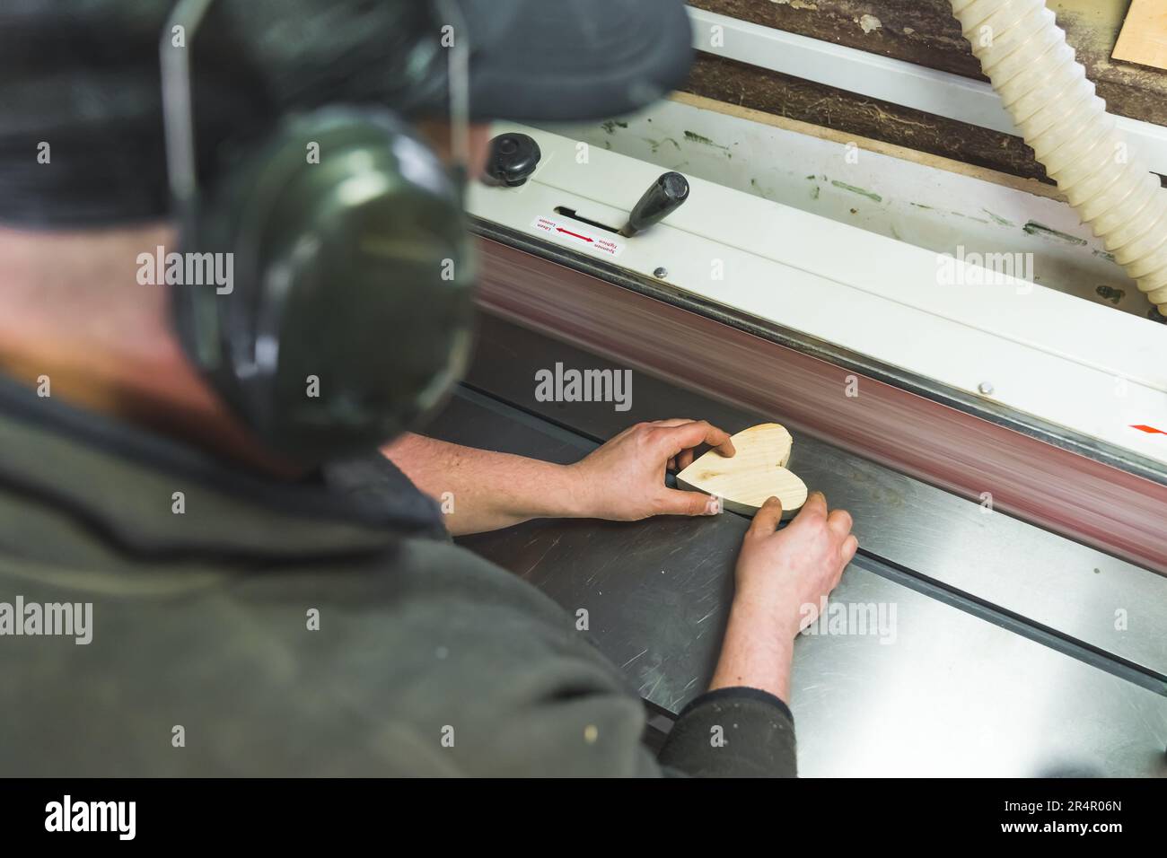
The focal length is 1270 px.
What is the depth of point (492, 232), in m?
0.87
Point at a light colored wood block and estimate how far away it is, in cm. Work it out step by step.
Location: (750, 472)
Opposite edges: (677, 477), (801, 480)
Size in the image = √((801 - 677)² + (480 - 477)²) = 124 px
Actual size ≈ 7.9 cm
Distance from the camera = focal length × actual size / size in the image = 1270 × 7.9 / 124 = 80.9 cm
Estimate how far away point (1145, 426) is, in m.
0.74
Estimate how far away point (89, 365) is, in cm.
47.8
